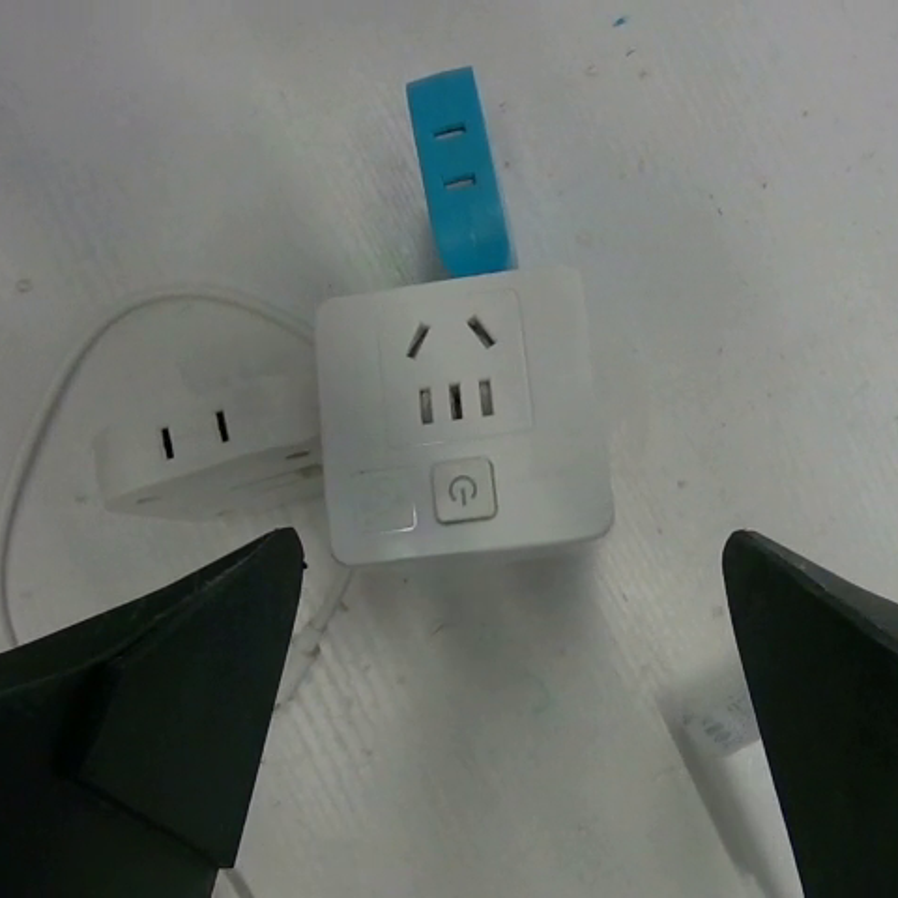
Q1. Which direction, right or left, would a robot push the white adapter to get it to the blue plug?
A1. Right

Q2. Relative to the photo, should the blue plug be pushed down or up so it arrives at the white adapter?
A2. Down

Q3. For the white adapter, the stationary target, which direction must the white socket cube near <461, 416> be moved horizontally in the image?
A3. Left

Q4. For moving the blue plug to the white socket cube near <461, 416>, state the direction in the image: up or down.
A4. Down

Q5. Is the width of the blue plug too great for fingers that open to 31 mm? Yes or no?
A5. No

